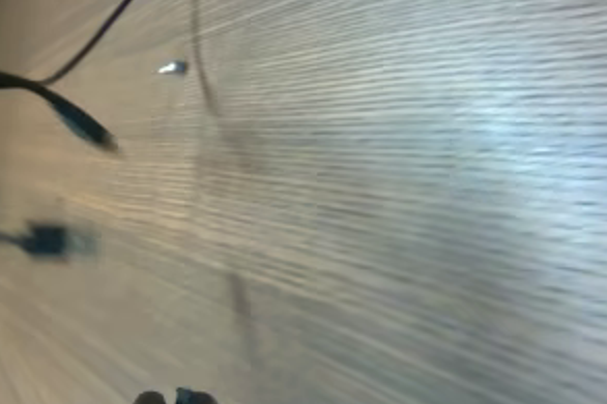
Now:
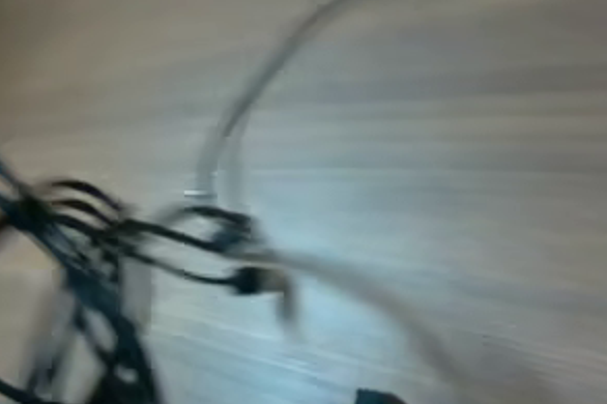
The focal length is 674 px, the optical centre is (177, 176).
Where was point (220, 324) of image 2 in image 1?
[204, 229]
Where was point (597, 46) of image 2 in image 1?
out of view
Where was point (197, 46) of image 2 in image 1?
out of view
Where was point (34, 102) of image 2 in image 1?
out of view
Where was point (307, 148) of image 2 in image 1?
out of view
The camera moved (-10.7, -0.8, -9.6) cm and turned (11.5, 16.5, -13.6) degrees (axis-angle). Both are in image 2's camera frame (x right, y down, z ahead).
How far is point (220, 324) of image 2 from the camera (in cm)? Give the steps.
Match in image 1: (204, 229)
Lens distortion: small
Without the rotation = (204, 229) rotated by (-11.5, -16.5, 13.6) degrees = (-27, 354)
Shift in x = -27 − 220 = -247 px
Pixels from centre = -27 − 177 = -204 px
Depth = (focal length × move right − pixels from centre × move ahead) / shift = (674 × (-10.7) − (-204) × (-9.6)) / (-247) = (-7211.8 − 1958.4) / (-247) = -9170.2 / (-247) = 37.1 cm
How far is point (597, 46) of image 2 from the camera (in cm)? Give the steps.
Match in image 1: out of view, so can't triangulate
Depth by eye ≈ 30.0 cm
